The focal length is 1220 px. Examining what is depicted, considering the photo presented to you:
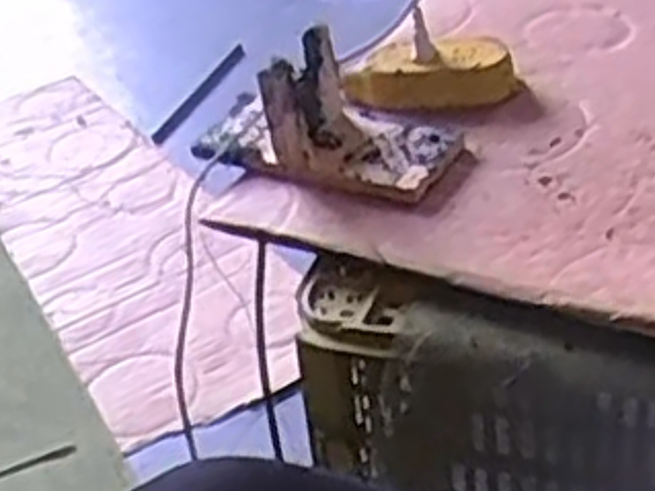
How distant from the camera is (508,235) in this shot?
82.0 cm

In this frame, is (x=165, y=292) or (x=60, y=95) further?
(x=60, y=95)

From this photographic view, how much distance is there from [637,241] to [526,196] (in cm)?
9.2

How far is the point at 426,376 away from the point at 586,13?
16.92 inches

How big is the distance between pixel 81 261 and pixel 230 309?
8.48 inches

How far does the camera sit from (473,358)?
0.772m

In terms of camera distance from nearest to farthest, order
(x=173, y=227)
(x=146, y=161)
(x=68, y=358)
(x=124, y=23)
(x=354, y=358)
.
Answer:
1. (x=354, y=358)
2. (x=68, y=358)
3. (x=173, y=227)
4. (x=146, y=161)
5. (x=124, y=23)

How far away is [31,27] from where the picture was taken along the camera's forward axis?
1910 millimetres

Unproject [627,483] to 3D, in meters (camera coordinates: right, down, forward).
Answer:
(0.198, 0.158, 0.801)

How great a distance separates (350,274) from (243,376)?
0.411 metres

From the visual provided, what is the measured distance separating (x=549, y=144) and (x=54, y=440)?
0.561 metres

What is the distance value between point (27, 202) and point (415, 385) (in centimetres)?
87.3

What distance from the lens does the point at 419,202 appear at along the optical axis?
0.857 meters

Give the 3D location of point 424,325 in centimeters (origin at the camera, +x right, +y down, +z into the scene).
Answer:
(6.2, 5.1, 78.0)

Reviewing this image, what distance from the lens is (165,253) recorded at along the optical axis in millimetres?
1413

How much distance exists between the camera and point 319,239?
85.0cm

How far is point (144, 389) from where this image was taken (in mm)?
1221

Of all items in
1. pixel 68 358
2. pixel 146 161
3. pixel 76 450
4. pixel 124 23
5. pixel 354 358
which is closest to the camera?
pixel 354 358

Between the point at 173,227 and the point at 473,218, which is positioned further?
the point at 173,227

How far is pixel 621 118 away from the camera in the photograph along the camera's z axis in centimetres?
91.1

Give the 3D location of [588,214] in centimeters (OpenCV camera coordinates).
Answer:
(17.7, -2.1, 82.6)

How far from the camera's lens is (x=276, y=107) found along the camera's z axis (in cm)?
88.2

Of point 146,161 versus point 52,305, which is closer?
point 52,305
